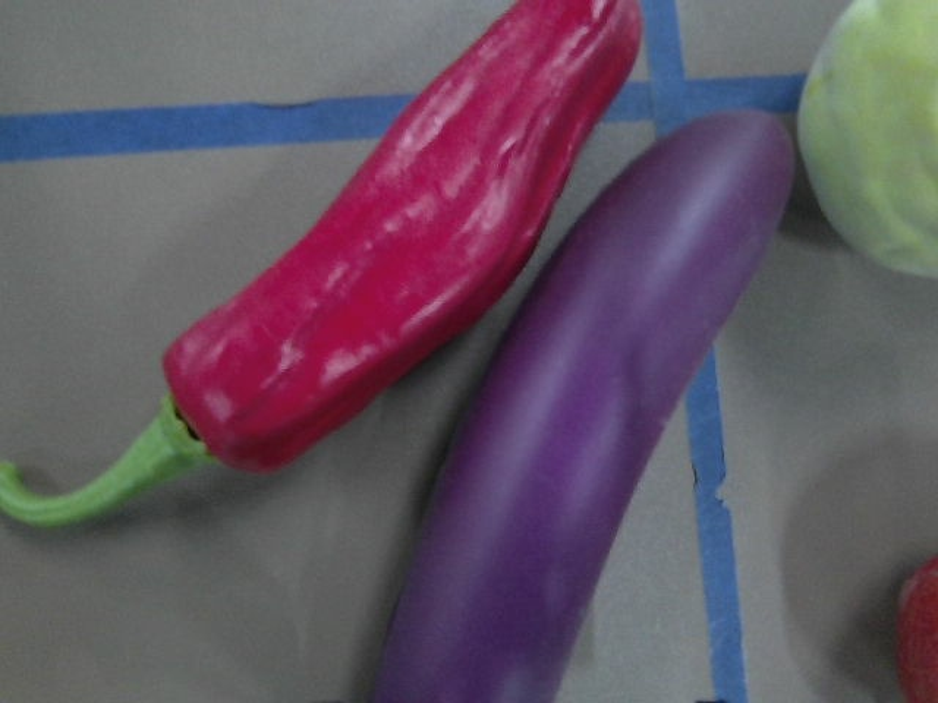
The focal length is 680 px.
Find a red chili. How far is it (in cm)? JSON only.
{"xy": [434, 226], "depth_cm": 12.9}
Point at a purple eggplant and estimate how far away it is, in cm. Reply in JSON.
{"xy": [610, 336], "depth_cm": 13.7}
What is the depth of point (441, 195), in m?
0.13
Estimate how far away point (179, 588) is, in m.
0.15
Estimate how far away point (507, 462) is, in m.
0.14
